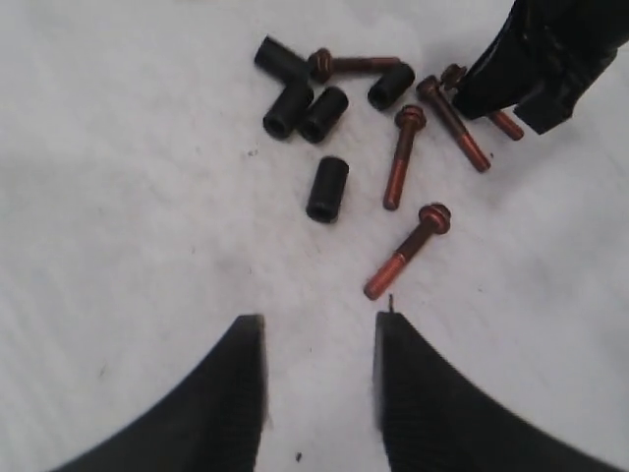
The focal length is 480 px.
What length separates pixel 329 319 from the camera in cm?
24.5

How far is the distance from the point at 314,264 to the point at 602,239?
0.745 ft

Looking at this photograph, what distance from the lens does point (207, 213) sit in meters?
0.245

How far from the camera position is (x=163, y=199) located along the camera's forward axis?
0.240 m

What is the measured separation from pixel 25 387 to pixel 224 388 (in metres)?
0.146

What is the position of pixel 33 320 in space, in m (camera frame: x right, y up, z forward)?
(-0.114, -0.042, 0.198)

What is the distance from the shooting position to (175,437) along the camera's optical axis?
0.069 meters

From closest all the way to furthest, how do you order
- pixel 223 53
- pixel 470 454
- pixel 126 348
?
1. pixel 470 454
2. pixel 126 348
3. pixel 223 53

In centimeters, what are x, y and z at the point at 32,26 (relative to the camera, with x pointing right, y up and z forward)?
(-14.7, 9.8, 25.5)

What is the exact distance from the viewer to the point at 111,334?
0.674 ft

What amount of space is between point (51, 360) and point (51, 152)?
0.096m

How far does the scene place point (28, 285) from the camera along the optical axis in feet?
0.667

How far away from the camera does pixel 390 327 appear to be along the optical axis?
10.6cm

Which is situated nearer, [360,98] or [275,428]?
[275,428]

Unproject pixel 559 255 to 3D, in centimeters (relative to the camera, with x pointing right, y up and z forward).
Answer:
(16.3, -2.7, 32.7)

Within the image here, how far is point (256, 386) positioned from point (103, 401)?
122 millimetres

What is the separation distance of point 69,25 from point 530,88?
25.5 centimetres

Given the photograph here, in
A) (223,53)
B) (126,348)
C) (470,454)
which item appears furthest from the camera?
(223,53)

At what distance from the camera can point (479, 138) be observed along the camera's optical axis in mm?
347

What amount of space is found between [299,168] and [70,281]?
13.0 centimetres

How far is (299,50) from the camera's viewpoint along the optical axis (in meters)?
0.320

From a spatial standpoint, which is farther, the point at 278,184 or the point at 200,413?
the point at 278,184
